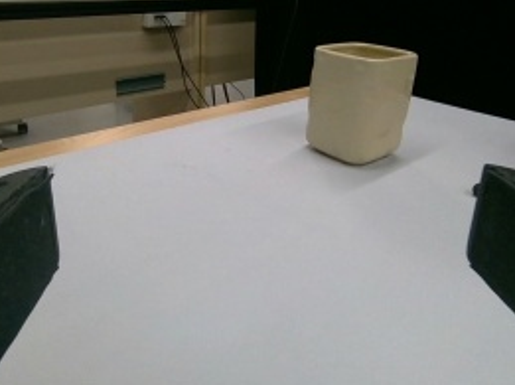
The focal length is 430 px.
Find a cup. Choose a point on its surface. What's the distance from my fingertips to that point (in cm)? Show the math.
Where the fingertips would meet: pixel (252, 184), depth ≈ 11.4 cm
Cup: pixel (362, 72), depth ≈ 39.1 cm
Ahead = object depth - fingertip depth = 39.1 - 11.4 = 27.7 cm
Right of the fingertips ≈ 12.4 cm
Down from the fingertips ≈ -8.4 cm
Distance = sqrt(ahead^2 + right^2 + down^2) = sqrt(27.7^2 + 12.4^2 + (-8.4)^2) = 31.5 cm
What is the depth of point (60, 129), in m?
2.185
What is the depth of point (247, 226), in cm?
32.8
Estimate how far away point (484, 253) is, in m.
0.086
